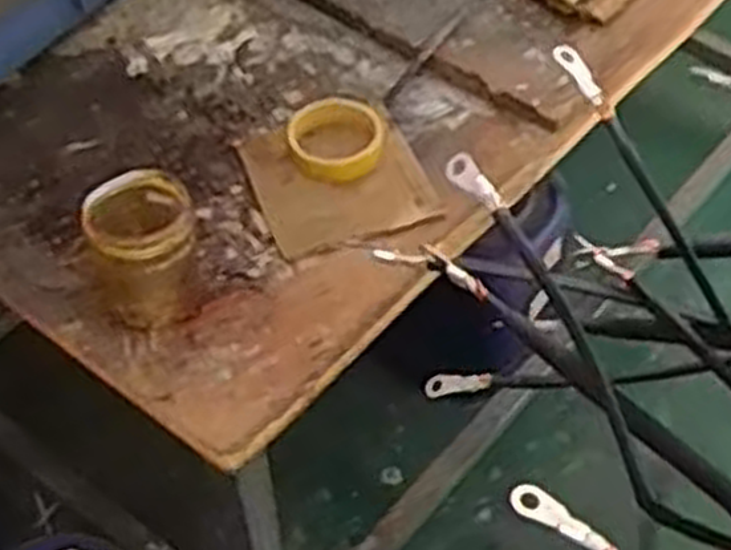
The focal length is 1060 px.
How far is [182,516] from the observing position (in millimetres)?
1746

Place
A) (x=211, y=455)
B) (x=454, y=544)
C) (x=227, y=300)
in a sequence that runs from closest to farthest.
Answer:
(x=211, y=455)
(x=227, y=300)
(x=454, y=544)

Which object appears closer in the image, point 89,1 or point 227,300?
point 227,300

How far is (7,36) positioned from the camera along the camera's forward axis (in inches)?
41.95

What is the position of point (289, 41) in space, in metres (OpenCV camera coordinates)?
(-0.081, -0.252, 1.199)

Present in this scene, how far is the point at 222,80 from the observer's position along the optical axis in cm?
115.4

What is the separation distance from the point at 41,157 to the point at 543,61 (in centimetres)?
51.4

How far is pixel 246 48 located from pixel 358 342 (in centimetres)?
41.9

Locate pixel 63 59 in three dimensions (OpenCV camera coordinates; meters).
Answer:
(-0.312, -0.221, 1.156)

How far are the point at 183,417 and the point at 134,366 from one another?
0.073 meters

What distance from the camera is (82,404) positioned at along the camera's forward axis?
5.780 feet

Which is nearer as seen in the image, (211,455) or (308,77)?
(211,455)

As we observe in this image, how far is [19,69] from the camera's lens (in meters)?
1.126

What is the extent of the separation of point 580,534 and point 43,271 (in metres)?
0.619

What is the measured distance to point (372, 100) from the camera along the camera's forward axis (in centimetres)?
114.3

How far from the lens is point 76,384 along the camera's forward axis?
1767 mm

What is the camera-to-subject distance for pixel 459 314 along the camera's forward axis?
1745 millimetres

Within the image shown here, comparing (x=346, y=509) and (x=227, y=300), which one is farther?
(x=346, y=509)

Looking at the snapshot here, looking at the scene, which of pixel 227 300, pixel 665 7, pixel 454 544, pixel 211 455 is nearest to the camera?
pixel 211 455

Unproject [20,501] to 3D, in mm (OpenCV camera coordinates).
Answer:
(-517, 342, 1618)

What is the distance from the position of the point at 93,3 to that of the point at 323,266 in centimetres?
43.9

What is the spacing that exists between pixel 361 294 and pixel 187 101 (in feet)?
1.052

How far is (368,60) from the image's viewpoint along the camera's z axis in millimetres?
1172
